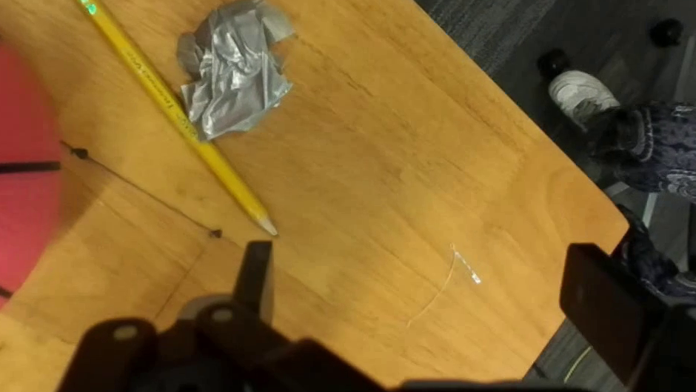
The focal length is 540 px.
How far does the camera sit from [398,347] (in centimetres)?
31.1

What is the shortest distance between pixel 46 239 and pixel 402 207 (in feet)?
0.552

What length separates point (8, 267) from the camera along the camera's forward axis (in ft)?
0.545

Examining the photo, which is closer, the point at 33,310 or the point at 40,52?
the point at 40,52

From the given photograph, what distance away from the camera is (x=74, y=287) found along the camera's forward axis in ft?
0.747

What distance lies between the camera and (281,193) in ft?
0.838

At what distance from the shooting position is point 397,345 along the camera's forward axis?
310mm

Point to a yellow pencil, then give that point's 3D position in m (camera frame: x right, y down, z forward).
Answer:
(152, 83), at (-0.079, -0.045, 0.213)

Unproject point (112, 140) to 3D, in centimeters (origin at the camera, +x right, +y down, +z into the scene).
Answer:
(-9.7, -2.3, 21.8)

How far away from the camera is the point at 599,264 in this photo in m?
0.148

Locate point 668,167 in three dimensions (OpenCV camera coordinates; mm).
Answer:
(615, -55, 1083)

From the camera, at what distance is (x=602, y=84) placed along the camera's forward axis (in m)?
1.339

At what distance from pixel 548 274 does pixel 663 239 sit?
4.853ft

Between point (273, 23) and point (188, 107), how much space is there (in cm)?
4.9

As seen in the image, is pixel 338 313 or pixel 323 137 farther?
pixel 338 313

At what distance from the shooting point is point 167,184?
0.761ft

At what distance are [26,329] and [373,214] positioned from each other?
0.544 feet

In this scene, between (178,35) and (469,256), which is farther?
(469,256)
